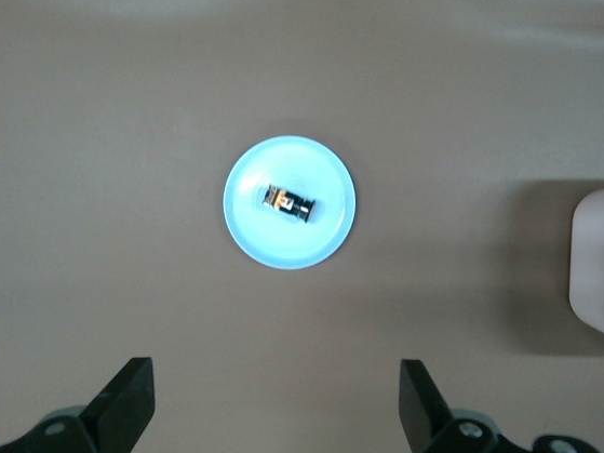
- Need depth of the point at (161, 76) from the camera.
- 60.5 cm.
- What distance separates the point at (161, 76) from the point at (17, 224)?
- 30.7 cm.
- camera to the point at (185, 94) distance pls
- 60.5 cm.
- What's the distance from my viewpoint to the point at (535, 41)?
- 59.3 cm.
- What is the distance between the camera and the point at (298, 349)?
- 61.9 cm.
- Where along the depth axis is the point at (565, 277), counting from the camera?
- 60.6 cm.
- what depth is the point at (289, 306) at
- 61.6 cm.
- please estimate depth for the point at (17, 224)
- 61.8 cm.
